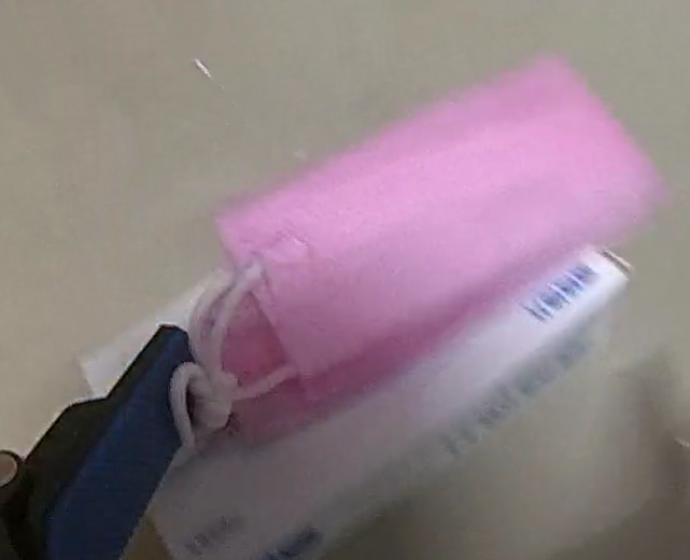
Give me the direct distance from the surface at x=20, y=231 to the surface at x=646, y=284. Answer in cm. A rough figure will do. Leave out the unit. 20
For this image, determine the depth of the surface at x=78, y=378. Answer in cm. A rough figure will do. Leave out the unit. 17
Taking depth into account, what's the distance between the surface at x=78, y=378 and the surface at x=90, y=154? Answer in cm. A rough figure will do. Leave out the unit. 9
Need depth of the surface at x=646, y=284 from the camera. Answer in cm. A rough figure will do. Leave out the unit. 15
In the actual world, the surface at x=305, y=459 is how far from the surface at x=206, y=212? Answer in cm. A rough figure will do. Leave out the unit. 10
